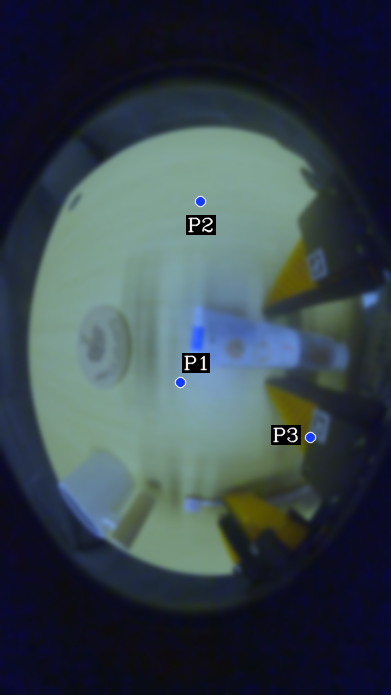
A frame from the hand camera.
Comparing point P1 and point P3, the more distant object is point P1.
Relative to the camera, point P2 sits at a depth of 15.2 cm.
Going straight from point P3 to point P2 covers 24.3 cm.
